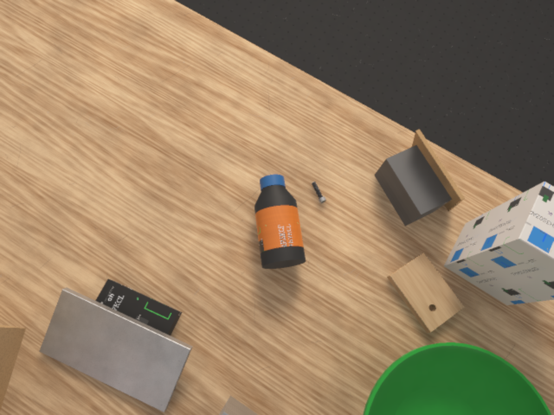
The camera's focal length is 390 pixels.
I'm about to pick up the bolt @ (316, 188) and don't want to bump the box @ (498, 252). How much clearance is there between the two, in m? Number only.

0.162

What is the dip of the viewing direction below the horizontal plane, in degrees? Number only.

72

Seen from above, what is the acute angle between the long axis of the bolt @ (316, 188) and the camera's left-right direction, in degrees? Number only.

66

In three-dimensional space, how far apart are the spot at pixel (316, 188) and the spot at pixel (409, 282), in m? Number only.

0.157

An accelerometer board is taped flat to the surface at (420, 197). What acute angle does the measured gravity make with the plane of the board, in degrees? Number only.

90

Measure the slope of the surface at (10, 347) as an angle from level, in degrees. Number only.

90

